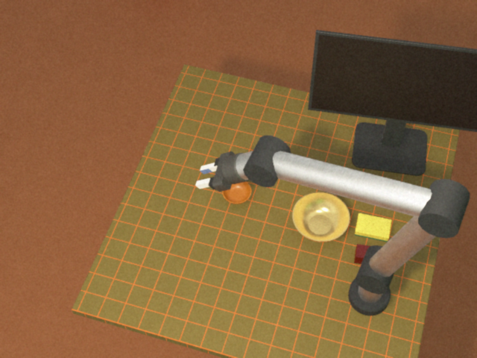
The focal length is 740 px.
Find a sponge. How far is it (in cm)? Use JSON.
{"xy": [373, 227], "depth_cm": 209.1}
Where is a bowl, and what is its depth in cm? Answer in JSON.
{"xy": [238, 193], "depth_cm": 218.5}
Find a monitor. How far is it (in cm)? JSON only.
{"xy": [393, 94], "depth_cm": 204.9}
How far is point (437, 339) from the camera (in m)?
2.859
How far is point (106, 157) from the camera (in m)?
3.347
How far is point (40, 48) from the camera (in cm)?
371.6
